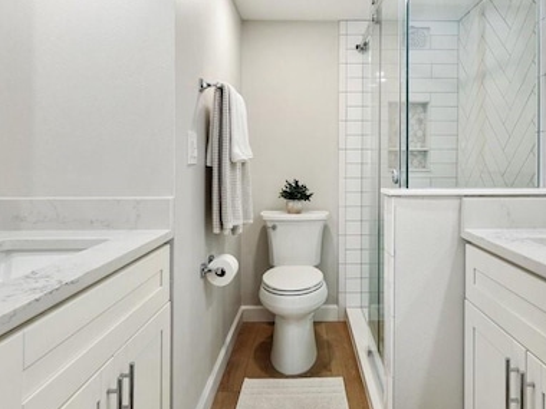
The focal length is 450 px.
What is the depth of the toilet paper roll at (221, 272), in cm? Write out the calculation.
Edge pixels: (204, 269), (239, 269)
Real size ~ 15.8 cm
Apparent size = 239 - 204 = 35 px
Depth = focal length * real size / apparent size = 450 * 15.8 / 35 = 203.1 cm
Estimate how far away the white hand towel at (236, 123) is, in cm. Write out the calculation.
Edge pixels: (233, 86), (239, 163)
Real size ~ 36.5 cm
Apparent size = sqrt((239 - 233)**2 + (163 - 86)**2) = 77 px
Depth = focal length * real size / apparent size = 450 * 36.5 / 77 = 213.3 cm
